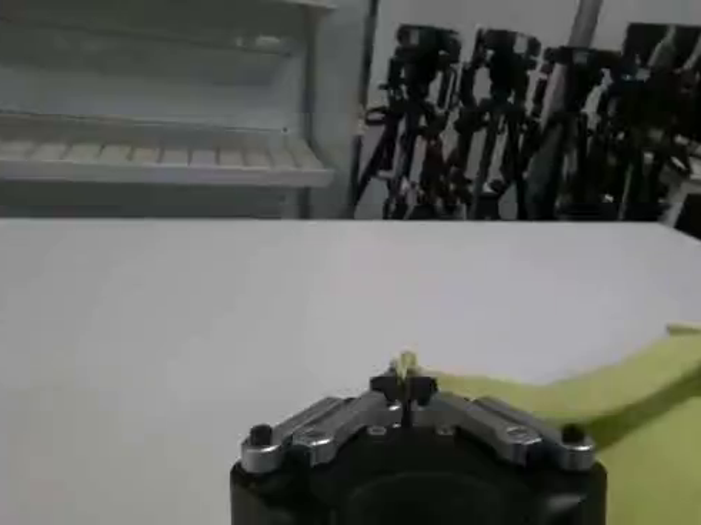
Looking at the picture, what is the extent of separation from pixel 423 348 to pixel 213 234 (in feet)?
0.922

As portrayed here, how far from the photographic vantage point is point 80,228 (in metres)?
0.511

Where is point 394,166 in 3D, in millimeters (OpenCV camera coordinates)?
(119, -255, 1248)

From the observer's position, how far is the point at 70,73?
117.2cm

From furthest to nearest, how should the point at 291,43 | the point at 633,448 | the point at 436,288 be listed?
the point at 291,43 → the point at 436,288 → the point at 633,448

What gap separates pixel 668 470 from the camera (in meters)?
0.282

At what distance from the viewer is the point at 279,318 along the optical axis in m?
0.399

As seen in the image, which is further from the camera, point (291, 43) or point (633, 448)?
point (291, 43)

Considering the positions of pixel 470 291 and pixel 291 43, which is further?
pixel 291 43

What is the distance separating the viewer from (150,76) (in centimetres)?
122.4

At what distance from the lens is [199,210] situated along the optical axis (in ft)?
4.429

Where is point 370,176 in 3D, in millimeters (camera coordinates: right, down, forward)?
(63, -264, 1449)

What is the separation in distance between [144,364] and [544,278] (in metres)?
0.423

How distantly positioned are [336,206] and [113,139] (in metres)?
0.521

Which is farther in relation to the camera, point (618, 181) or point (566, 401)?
point (618, 181)

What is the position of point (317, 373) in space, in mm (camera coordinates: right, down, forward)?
(-23, 80, 340)

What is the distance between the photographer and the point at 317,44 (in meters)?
1.220

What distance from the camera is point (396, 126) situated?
50.42 inches

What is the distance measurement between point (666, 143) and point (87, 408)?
63.35 inches

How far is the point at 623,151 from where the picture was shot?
1.482m

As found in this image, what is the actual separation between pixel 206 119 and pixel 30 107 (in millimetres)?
403

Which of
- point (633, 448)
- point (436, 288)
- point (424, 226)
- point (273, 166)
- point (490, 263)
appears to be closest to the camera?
point (633, 448)

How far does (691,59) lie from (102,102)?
1822 mm
